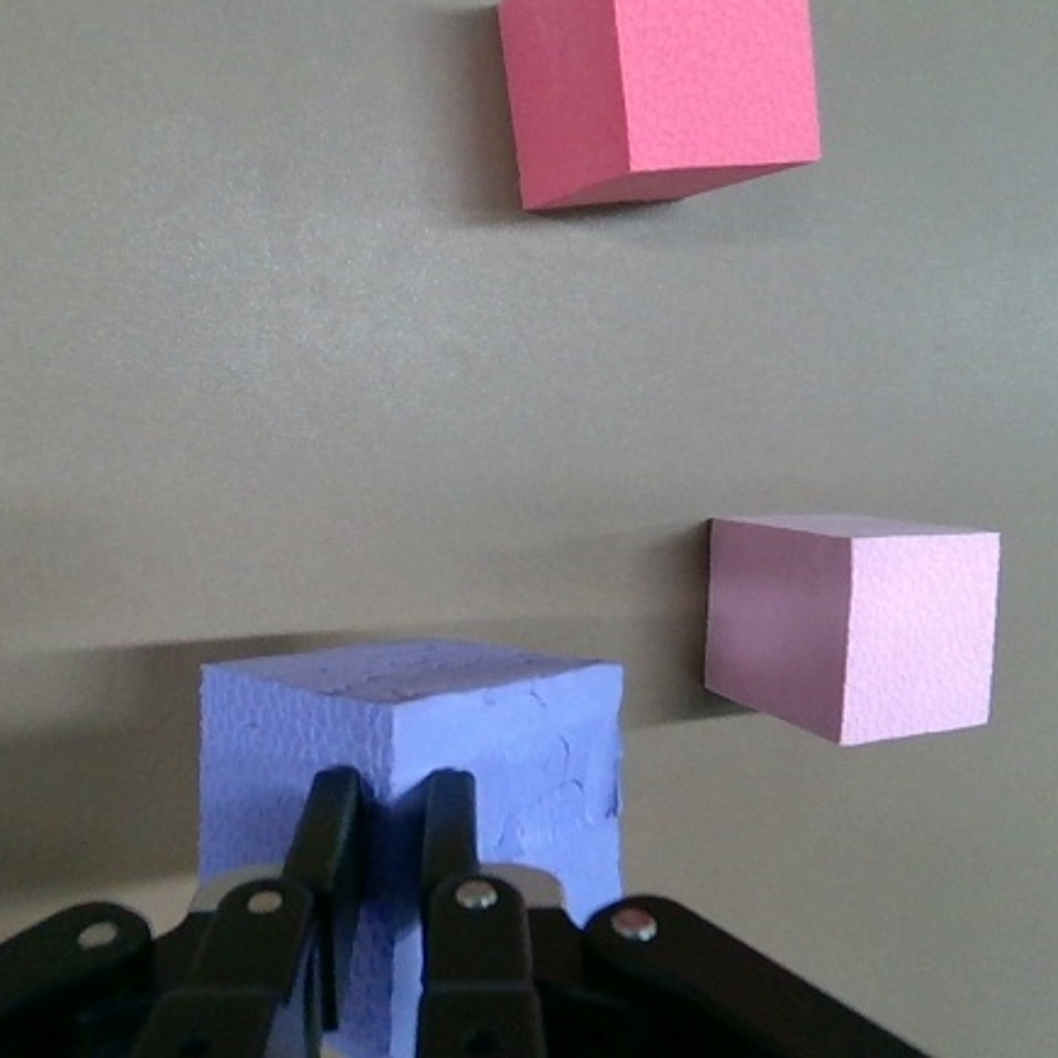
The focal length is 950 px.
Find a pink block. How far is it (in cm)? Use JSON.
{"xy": [657, 47], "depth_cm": 22.6}
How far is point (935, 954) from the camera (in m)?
0.372
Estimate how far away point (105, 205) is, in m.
0.235
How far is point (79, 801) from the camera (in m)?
0.244
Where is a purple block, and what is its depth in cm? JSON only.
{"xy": [392, 711], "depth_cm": 15.3}
